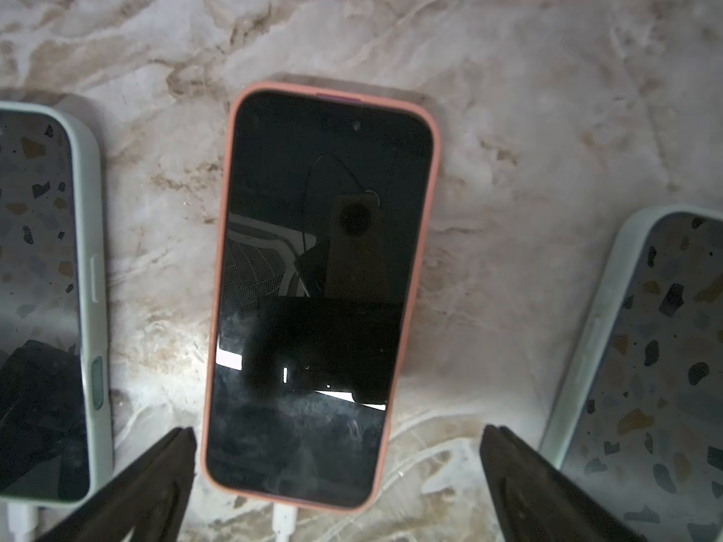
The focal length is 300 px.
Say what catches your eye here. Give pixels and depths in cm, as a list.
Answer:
- pink phone (323, 282): 11.2 cm

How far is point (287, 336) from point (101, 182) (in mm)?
91

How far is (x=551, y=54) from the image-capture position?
0.375ft

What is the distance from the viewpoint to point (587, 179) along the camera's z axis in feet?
0.396

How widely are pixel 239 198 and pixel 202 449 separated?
3.74 inches

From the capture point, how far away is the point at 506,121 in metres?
0.116

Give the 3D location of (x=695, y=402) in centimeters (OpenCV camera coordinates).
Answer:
(12.5, 4.6, 12.4)

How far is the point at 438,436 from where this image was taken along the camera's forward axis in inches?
5.20

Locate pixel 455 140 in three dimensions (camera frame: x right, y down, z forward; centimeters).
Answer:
(3.5, -4.6, 11.6)

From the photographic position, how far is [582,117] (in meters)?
0.118

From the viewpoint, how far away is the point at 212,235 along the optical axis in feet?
0.386

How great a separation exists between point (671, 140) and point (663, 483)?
0.123 m

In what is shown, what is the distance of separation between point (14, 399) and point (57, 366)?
0.024 meters

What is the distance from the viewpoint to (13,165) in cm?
10.0

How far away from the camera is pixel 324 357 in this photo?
0.116 metres
